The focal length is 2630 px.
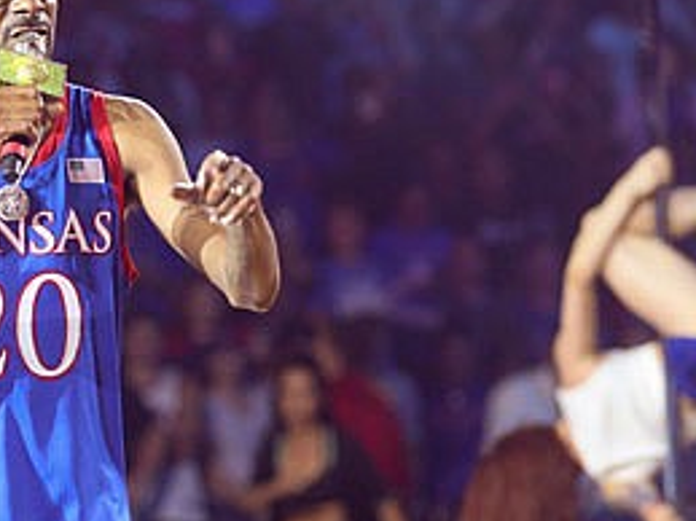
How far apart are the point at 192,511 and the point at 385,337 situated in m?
1.91

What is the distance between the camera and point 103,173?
402 centimetres

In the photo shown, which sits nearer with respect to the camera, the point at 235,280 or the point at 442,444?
the point at 235,280

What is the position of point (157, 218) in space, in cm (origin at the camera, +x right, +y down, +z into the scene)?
(-30, -6, 408)

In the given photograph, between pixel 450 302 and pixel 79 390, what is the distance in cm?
896

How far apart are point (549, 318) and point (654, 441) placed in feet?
7.02

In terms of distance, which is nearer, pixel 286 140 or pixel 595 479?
pixel 595 479

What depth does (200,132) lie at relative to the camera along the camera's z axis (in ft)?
43.9

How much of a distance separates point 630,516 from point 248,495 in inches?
67.9

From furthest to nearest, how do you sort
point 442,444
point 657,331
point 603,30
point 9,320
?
1. point 603,30
2. point 442,444
3. point 657,331
4. point 9,320

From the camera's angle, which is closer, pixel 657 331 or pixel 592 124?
pixel 657 331

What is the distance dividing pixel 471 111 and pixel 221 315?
2.88m

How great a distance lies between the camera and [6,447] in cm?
387

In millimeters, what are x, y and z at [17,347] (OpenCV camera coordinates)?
(-488, 129, 3882)

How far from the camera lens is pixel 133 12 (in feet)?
45.8

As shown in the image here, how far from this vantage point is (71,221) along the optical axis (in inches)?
155

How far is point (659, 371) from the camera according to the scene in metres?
10.1

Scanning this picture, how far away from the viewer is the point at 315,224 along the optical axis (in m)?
13.3

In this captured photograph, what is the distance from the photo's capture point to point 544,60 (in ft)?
48.8

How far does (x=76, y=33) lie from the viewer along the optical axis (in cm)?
1361

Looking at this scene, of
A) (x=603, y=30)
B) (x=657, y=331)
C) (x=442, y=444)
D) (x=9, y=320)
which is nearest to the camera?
(x=9, y=320)

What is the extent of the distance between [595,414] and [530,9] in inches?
215

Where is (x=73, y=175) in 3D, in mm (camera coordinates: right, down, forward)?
(-414, -128, 3980)
